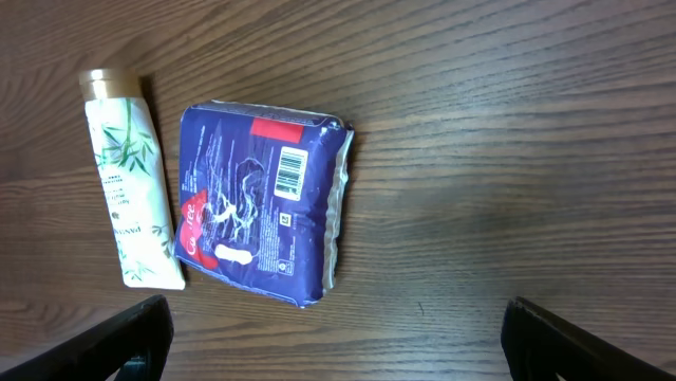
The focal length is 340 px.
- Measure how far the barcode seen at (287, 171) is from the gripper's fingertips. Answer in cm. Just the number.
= 14.1
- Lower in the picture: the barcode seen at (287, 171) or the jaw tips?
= the jaw tips
